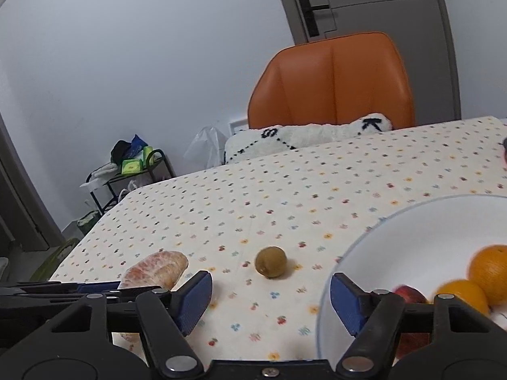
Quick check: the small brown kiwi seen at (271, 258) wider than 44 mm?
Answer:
no
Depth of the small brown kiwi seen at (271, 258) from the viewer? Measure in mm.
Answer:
251
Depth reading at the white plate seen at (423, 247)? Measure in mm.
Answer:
206
